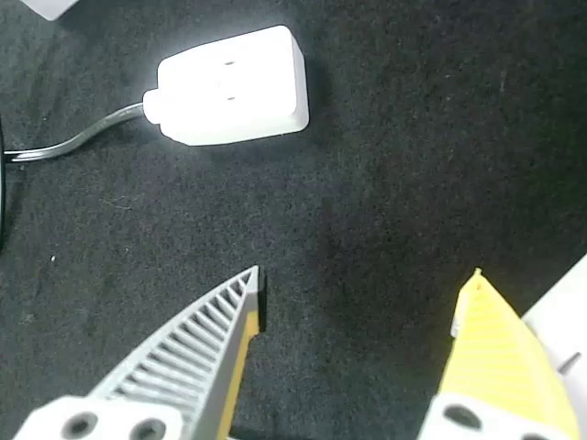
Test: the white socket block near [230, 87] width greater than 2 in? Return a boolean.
false
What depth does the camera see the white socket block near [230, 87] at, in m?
0.116
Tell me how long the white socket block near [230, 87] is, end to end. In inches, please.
2.0
